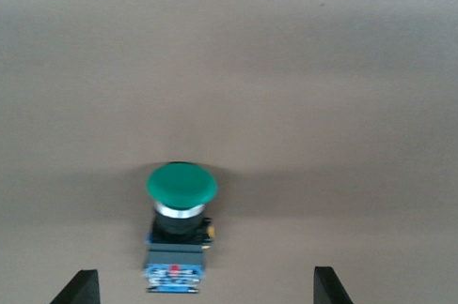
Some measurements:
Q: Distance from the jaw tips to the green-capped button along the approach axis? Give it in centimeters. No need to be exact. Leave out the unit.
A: 4
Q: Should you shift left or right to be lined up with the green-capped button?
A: left
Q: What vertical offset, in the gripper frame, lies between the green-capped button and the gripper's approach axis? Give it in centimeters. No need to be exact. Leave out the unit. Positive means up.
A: 3
